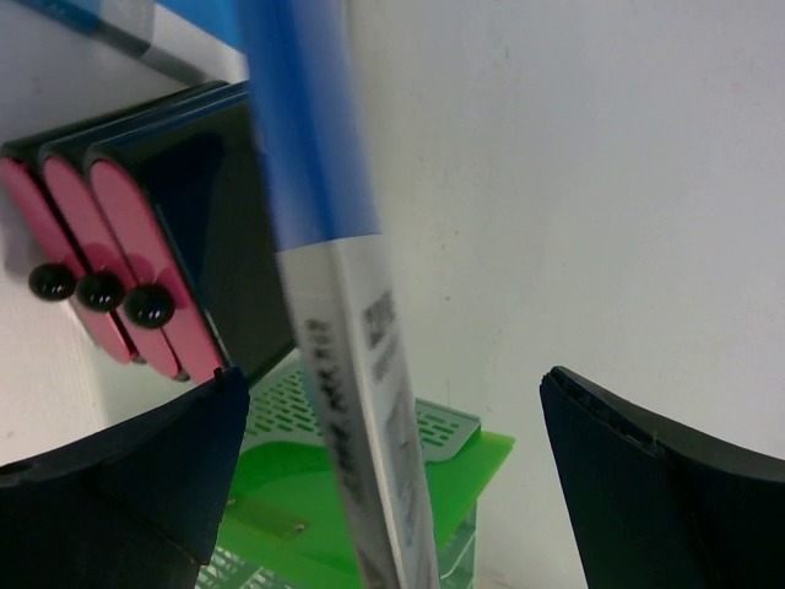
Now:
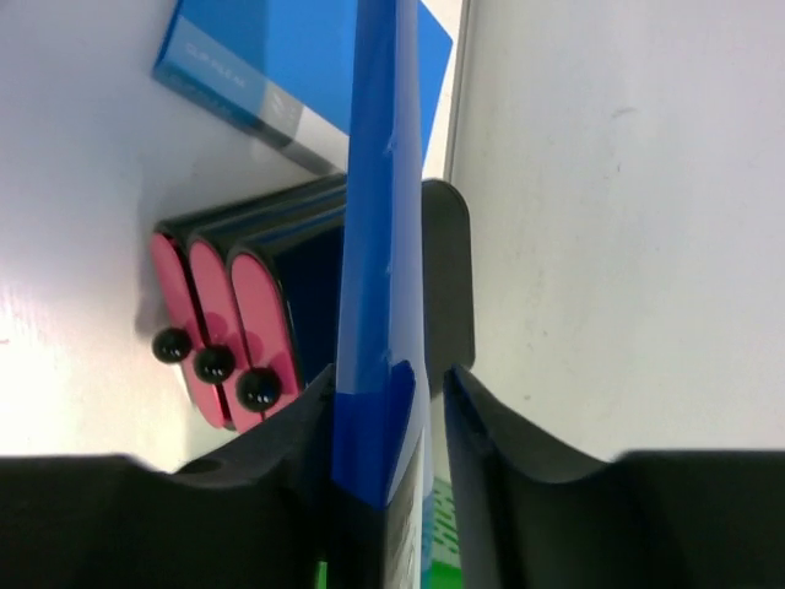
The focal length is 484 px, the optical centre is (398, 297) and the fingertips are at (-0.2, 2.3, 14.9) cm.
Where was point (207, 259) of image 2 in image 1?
[65, 178]
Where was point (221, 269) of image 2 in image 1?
[81, 185]
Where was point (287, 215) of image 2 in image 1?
[149, 121]
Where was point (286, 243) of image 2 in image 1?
[149, 147]
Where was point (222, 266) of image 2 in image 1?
[82, 181]
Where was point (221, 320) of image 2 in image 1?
[102, 249]
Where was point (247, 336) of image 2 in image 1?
[129, 257]
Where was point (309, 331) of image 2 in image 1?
[190, 238]
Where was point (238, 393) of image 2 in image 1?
[128, 313]
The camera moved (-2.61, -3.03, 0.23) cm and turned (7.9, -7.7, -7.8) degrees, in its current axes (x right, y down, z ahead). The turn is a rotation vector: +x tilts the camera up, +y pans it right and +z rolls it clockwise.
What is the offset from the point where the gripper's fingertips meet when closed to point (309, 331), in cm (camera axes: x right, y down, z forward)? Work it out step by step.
Match in image 1: (190, 238)
Lens distortion: small
With the camera's turn undone = (190, 238) rotated by (-7.9, 7.7, 7.8) degrees = (270, 284)
Disparity in y = 284 − 331 = -47 px
Pixels from centre = 284 − 297 = -13 px
Depth = (focal length × move down − pixels from centre × move ahead) ÷ disparity = (484 × (-3.03) − (-13) × 0.23) ÷ (-47) = (-1466.52 − (-2.99)) ÷ (-47) = -1463.53 ÷ (-47) = 31.1 cm
Right of the camera = (x − centre x) × depth ÷ focal length = (309 − 398) × 31.1 ÷ 484 = -5.7 cm
Down from the camera = (y − centre y) × depth ÷ focal length = (331 − 297) × 31.1 ÷ 484 = 2.2 cm
From the fingertips = (right, down, depth) − fingertips = (-5.7, 2.2, 31.1) − (-0.2, 2.3, 14.9) = (-5.5, -0.1, 16.2) cm
Is that point where the fingertips would close? no
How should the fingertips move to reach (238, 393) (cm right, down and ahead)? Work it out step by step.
Match in image 1: (128, 313)
Lens distortion: small
With the camera's turn undone = (128, 313) rotated by (-7.9, 7.7, 7.8) degrees = (202, 346)
Disparity in y = 346 − 393 = -47 px
Pixels from centre = 346 − 297 = 49 px
Depth = (focal length × move down − pixels from centre × move ahead) ÷ disparity = (484 × (-3.03) − 49 × 0.23) ÷ (-47) = (-1466.52 − 11.27) ÷ (-47) = -1477.79 ÷ (-47) = 31.4 cm
Right of the camera = (x − centre x) × depth ÷ focal length = (238 − 398) × 31.4 ÷ 484 = -10.4 cm
Down from the camera = (y − centre y) × depth ÷ focal length = (393 − 297) × 31.4 ÷ 484 = 6.2 cm
From the fingertips = (right, down, depth) − fingertips = (-10.4, 6.2, 31.4) − (-0.2, 2.3, 14.9) = (-10.2, 3.9, 16.5) cm
Is that point where the fingertips would close? no
